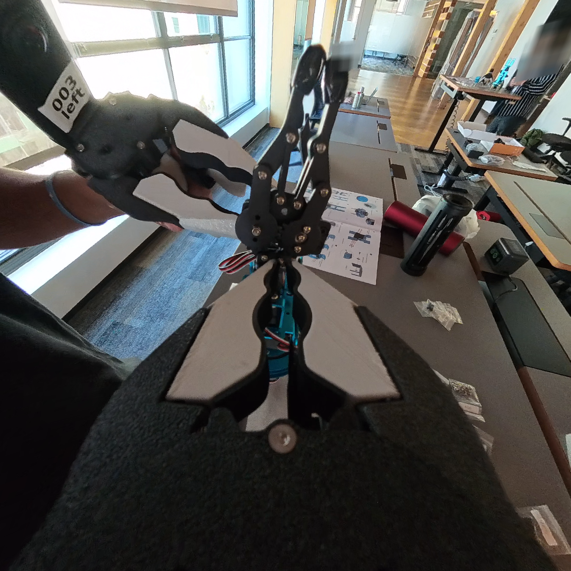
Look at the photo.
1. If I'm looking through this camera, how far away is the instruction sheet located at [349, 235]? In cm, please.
About 64.3 cm.
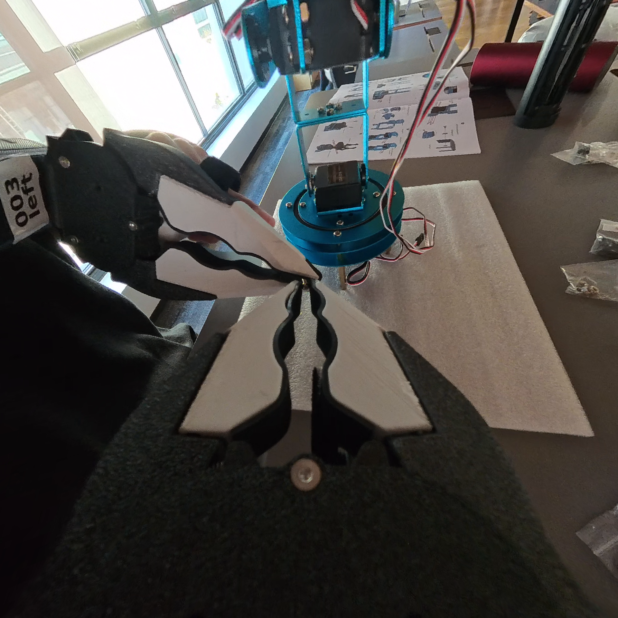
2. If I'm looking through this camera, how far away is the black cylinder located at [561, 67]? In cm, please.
About 34.9 cm.
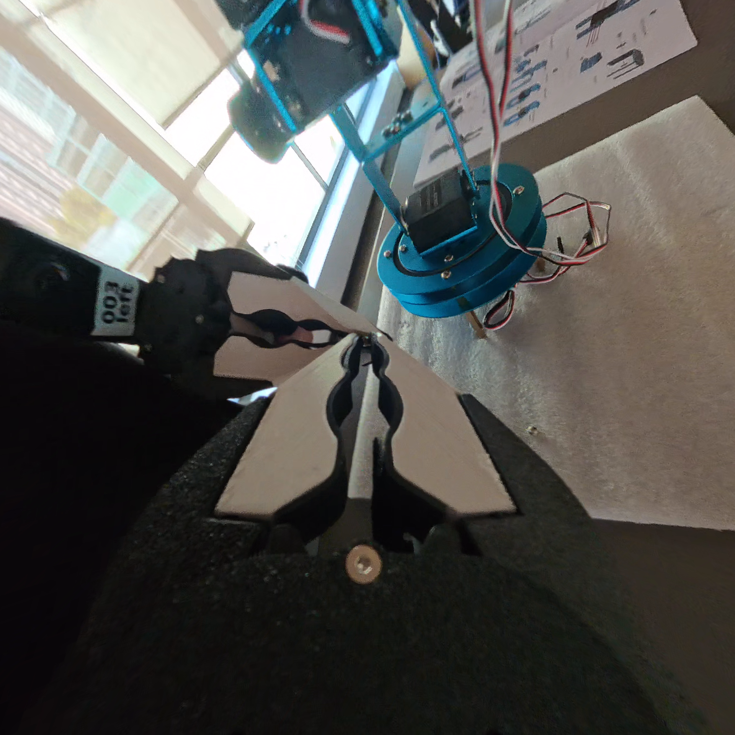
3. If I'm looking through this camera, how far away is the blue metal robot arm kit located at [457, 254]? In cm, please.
About 20.6 cm.
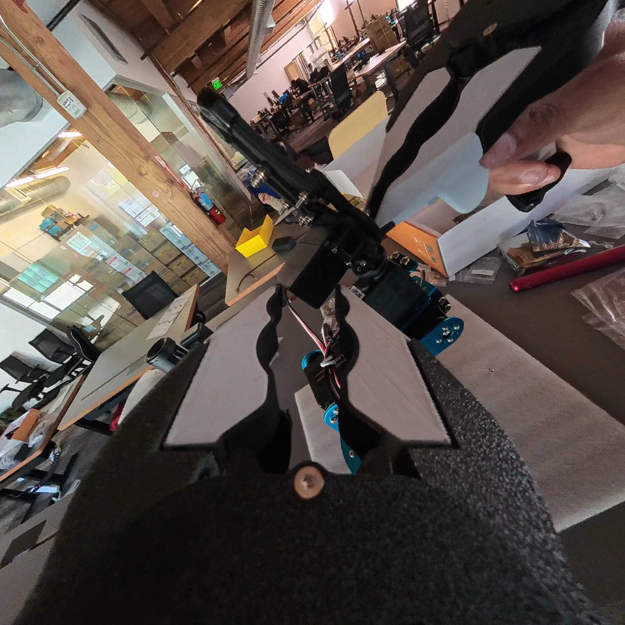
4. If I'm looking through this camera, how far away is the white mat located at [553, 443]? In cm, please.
About 25.6 cm.
